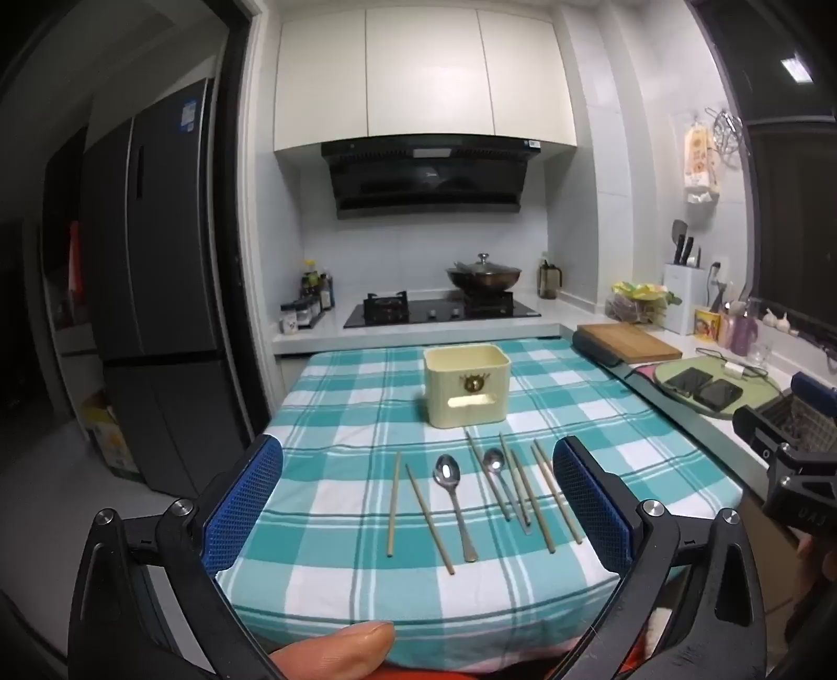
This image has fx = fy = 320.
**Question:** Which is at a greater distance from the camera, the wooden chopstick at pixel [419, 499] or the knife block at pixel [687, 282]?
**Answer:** knife block

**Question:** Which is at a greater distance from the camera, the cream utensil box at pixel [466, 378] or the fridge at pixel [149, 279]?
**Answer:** fridge

